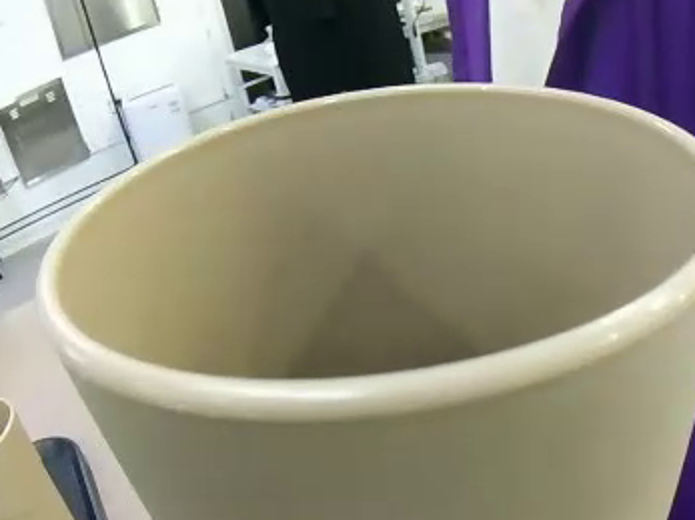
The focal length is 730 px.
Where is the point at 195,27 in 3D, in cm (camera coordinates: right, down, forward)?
(-91.7, -140.0, 411.7)

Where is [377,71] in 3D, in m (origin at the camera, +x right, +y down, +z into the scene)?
(0.084, -0.585, 2.180)

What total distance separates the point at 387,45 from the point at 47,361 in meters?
1.636

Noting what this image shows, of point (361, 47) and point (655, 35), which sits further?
point (361, 47)

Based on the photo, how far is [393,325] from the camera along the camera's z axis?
5.00 inches

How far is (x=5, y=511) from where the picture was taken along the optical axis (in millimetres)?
406

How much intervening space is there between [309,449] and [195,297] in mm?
61

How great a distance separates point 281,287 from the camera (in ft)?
0.397

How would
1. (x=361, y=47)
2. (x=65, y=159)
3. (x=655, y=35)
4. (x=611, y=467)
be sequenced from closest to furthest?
(x=611, y=467), (x=655, y=35), (x=361, y=47), (x=65, y=159)

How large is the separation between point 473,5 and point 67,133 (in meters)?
3.727

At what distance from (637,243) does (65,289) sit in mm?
73

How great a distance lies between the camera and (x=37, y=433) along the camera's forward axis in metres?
0.699

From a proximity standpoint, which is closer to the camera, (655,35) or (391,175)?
(391,175)

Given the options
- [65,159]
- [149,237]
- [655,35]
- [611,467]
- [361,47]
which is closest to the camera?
[611,467]

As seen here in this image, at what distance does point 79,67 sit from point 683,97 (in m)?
3.923

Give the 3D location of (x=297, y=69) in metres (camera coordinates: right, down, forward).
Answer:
(-0.164, -0.606, 2.234)

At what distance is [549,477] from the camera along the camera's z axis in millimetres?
57

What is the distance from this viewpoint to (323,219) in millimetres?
120

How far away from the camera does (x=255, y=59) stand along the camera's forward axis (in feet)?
10.952

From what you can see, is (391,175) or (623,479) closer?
(623,479)

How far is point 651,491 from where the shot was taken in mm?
69

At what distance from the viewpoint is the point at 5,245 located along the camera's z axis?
382.7 centimetres

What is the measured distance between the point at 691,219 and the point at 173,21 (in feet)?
14.218
